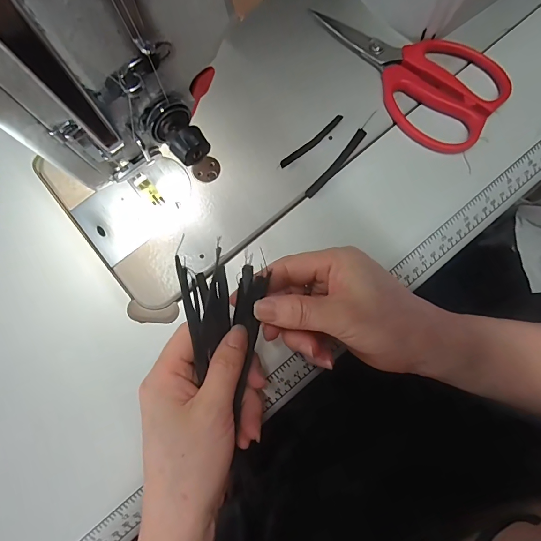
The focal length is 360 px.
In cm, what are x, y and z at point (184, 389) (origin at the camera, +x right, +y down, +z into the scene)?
(-5.1, 7.1, 21.3)

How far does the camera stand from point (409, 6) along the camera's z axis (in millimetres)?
299

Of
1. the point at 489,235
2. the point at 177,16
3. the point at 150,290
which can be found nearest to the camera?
the point at 177,16

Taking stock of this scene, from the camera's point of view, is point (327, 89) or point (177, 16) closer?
point (177, 16)

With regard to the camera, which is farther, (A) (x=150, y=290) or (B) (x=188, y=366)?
(A) (x=150, y=290)

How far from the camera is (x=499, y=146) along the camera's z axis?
0.990 ft

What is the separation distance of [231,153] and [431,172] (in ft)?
0.553

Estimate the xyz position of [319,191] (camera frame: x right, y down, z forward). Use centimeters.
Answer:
(4.1, -6.6, 30.1)

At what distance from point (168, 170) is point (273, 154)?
9.0cm

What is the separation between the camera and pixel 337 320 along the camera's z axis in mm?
213

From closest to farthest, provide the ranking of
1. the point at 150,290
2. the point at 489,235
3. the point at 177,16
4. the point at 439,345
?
the point at 177,16
the point at 439,345
the point at 150,290
the point at 489,235

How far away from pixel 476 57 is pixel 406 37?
6.2 cm

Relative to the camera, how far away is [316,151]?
0.307m

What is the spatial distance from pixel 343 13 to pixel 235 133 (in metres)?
0.154

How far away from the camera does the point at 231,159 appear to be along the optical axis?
309 mm

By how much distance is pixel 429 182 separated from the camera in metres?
0.299

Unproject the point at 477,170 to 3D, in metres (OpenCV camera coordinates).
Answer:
(0.172, -0.083, 0.299)

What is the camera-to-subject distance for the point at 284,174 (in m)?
0.303

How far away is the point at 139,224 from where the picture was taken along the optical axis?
0.301 meters

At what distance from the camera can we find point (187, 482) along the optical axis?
0.188 metres

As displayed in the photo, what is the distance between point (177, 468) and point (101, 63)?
19.4 cm

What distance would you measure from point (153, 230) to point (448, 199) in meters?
0.245
